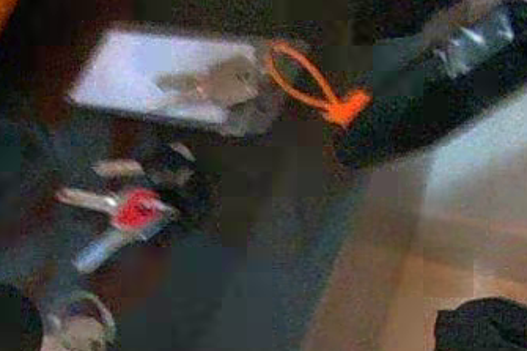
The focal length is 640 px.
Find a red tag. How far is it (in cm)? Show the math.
Position in the image: (137, 210)
Edges: (113, 226), (158, 196)
Apparent size = √((158 − 113)² + (226 − 196)²) = 54 px
True size ≈ 2.3 cm
Depth = focal length × true size ÷ apparent size = 640 × 2.3 ÷ 54 = 27.3 cm
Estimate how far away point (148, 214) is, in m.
0.275
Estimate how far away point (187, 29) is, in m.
0.333
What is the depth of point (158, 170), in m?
0.284
